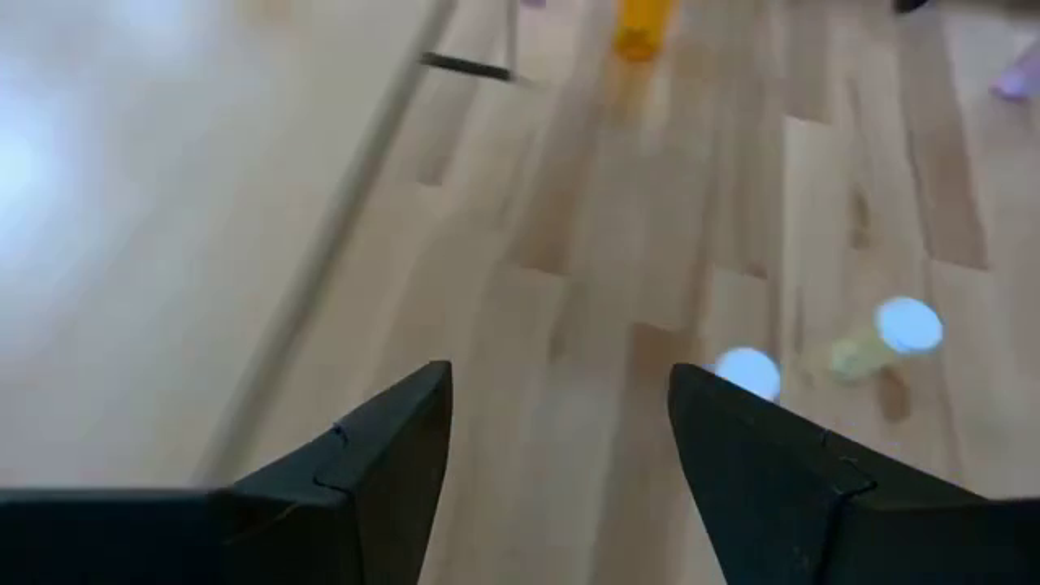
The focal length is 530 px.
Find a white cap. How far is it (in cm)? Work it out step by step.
Location: (745, 366)
Edge pixels: (721, 354), (781, 384)
Size in pixels = √((781 − 721)² + (384 − 354)²) = 67 px
Actual size ≈ 2.8 cm
Depth = focal length × actual size / size in pixels = 530 × 2.8 / 67 = 22.1 cm
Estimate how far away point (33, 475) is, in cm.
26.1
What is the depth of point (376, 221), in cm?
33.2
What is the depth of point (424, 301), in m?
0.31
